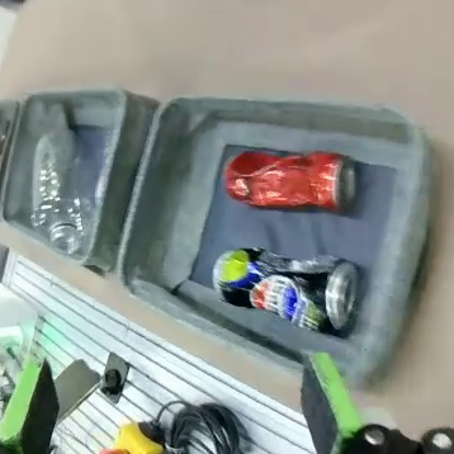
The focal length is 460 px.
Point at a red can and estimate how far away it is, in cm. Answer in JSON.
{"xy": [260, 179], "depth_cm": 42.9}
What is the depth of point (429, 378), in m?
0.338
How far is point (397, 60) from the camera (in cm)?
39.0
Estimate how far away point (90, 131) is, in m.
0.716
